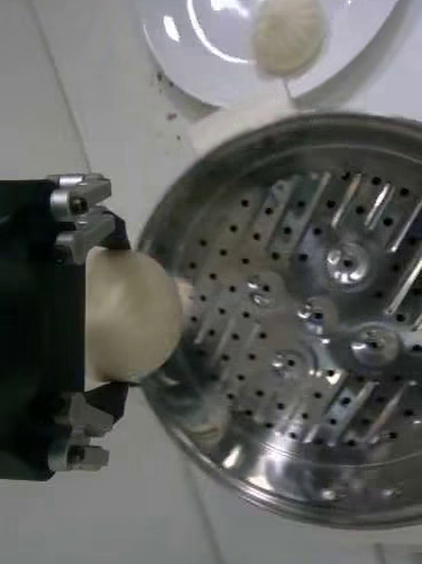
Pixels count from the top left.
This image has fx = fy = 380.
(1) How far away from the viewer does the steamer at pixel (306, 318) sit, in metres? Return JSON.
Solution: {"value_m": 0.335}
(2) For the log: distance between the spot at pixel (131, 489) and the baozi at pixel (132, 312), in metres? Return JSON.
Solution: {"value_m": 0.361}
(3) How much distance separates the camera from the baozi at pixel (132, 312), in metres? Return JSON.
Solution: {"value_m": 0.218}
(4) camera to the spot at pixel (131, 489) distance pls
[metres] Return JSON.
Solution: {"value_m": 0.471}
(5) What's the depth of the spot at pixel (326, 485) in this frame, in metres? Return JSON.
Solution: {"value_m": 0.311}
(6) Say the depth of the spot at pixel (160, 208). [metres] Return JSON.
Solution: {"value_m": 0.294}
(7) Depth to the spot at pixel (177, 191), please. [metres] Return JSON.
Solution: {"value_m": 0.287}
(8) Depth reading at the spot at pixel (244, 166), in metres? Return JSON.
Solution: {"value_m": 0.317}
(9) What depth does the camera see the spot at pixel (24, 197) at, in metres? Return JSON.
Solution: {"value_m": 0.131}
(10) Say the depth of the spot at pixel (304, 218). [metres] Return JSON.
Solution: {"value_m": 0.326}
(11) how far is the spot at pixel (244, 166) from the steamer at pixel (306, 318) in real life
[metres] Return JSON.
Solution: {"value_m": 0.143}
